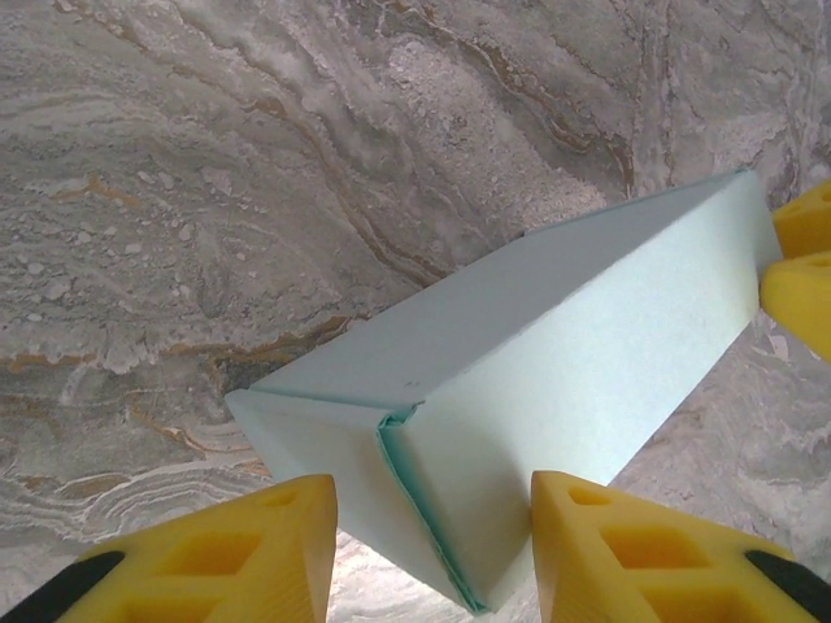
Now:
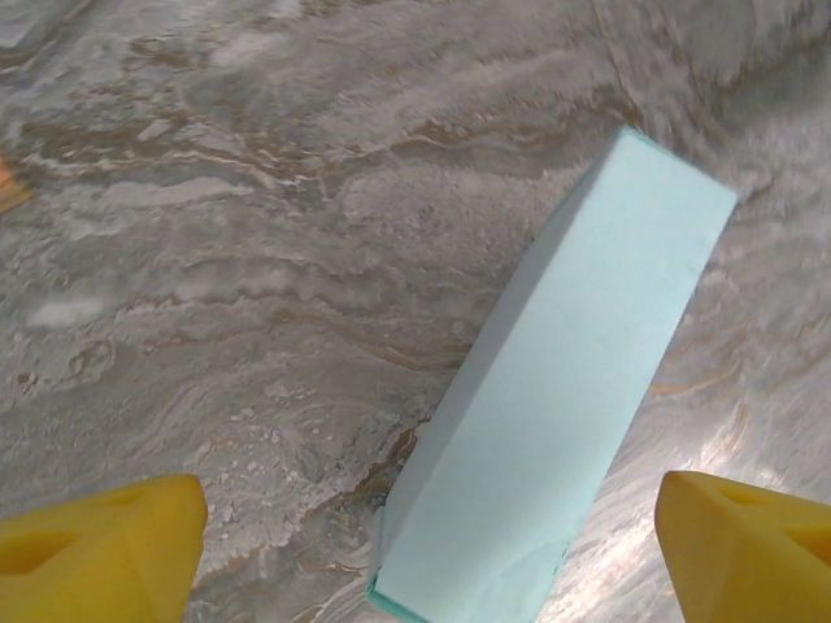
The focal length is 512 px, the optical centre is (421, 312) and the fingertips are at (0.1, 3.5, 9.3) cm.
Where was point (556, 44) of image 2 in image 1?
[606, 79]
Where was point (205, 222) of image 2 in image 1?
out of view
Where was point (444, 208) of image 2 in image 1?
[475, 131]
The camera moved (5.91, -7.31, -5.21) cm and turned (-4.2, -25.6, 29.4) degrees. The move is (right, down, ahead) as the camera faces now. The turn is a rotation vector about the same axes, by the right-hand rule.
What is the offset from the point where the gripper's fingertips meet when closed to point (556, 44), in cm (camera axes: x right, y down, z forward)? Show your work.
Match in image 1: (606, 79)
Lens distortion: small
Without the rotation = (606, 79) rotated by (4.2, 25.6, -29.4) degrees = (724, -183)
Shift in y = -183 - 44 = -227 px
Pixels from centre = -183 - 312 = -495 px
Depth = (focal length × move down - pixels from centre × move ahead) / shift = (512 × (-7.31) - (-495) × (-5.21)) / (-227) = (-3742.72 - 2578.95) / (-227) = -6321.67 / (-227) = 27.8 cm
Right of the camera ≈ 7.4 cm
Down from the camera ≈ -14.7 cm
From the fingertips = (right, down, depth) - fingertips = (7.4, -14.7, 27.8) - (0.1, 3.5, 9.3) = (7.3, -18.2, 18.5) cm
Would the fingertips close on that exact spot? no
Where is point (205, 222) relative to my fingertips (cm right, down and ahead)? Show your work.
Match in image 1: out of view, so can't triangulate
Depth ≈ 24.5 cm
Right of the camera = (x - centre x) × depth / focal length = (205 - 421) × 24.5 / 512 = -10.3 cm
Down from the camera = (y - centre y) × depth / focal length = (222 - 312) × 24.5 / 512 = -4.3 cm
From the fingertips = (right, down, depth) - fingertips = (-10.3, -4.3, 24.5) - (0.1, 3.5, 9.3) = (-10.4, -7.8, 15.2) cm
Would the fingertips close on that exact spot? no
